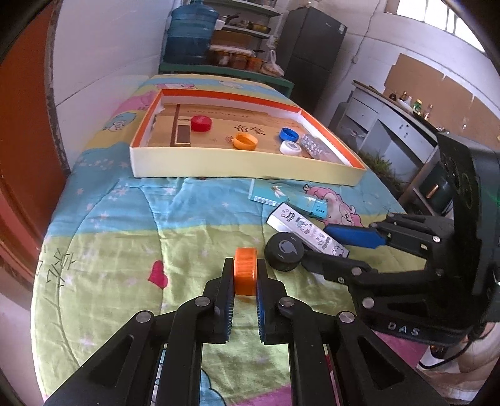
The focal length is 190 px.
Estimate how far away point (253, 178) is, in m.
0.20
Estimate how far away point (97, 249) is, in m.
0.11
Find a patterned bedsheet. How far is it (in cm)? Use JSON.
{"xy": [127, 244], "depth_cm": 11.8}
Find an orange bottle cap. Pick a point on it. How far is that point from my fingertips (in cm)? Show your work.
Where the fingertips would meet: at (245, 264), depth ~ 13.1 cm
Orange bottle cap: at (245, 257), depth ~ 10.8 cm
Ahead = object depth - fingertip depth = 10.8 - 13.1 = -2.3 cm
Right of the fingertips ~ 0.0 cm
Down from the fingertips ~ -1.0 cm
Straight-line distance = sqrt(ahead**2 + right**2 + down**2) = sqrt((-2.3)**2 + 0.0**2 + (-1.0)**2) = 2.5 cm
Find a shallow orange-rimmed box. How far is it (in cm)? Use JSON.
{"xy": [150, 161], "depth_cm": 15.3}
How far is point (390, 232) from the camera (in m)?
0.13
